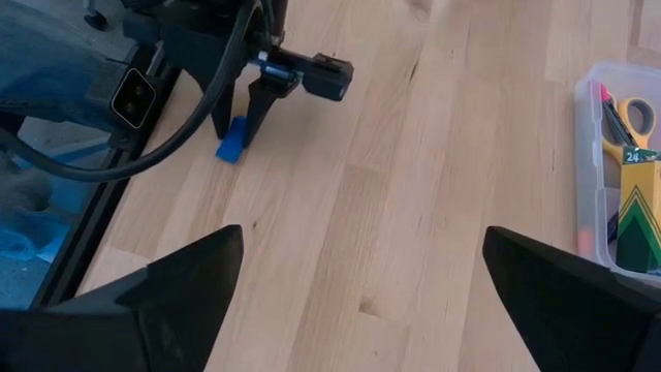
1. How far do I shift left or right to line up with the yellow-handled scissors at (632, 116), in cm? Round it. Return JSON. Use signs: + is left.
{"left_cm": -32}
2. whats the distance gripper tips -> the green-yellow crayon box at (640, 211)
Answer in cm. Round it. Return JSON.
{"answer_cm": 32}
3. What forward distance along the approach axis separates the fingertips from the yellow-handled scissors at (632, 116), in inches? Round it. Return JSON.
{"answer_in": 11}
